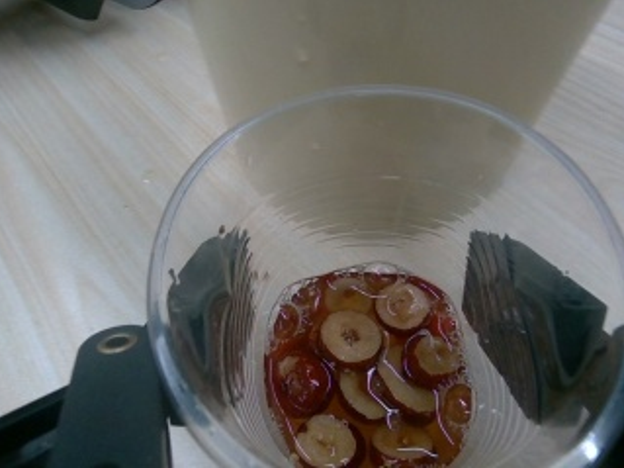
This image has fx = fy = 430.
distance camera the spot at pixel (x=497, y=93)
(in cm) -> Roughly 10 cm from the viewpoint.
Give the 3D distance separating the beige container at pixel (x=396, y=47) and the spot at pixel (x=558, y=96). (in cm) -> 16 cm
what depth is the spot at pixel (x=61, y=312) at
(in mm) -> 165 mm.
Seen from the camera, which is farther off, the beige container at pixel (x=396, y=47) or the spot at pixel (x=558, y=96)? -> The farther one is the spot at pixel (x=558, y=96).
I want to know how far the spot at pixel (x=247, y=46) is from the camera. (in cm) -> 11 cm, roughly.
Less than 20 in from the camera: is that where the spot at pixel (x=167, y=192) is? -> Yes
